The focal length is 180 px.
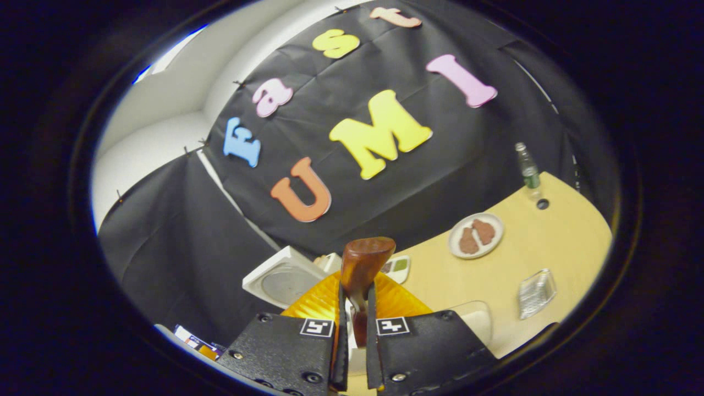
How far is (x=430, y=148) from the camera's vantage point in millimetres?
635

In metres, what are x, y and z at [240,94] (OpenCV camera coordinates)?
(-0.690, -0.738, 0.720)

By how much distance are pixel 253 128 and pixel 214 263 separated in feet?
3.148

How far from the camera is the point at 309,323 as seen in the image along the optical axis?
0.206 ft

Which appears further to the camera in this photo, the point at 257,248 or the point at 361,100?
the point at 257,248

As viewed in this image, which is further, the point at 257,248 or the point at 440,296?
the point at 257,248

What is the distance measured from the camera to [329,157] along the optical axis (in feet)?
2.557

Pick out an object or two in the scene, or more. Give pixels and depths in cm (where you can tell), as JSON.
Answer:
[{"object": "clear tray", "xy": [536, 293]}, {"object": "glass bottle", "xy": [528, 169]}, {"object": "round plate", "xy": [475, 235], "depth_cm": 50.8}]

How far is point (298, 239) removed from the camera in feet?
3.148

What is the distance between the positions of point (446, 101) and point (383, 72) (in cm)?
31.0

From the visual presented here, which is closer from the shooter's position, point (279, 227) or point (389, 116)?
point (389, 116)

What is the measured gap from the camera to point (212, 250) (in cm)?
79.4

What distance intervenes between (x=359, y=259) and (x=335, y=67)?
0.921 meters

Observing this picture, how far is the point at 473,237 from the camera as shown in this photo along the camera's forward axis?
1.644ft

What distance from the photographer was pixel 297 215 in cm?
90.7

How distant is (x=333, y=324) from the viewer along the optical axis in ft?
0.210

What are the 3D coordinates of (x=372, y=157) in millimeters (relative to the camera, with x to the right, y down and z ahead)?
(81, -209, 730)

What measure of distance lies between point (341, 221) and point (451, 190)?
0.535 m
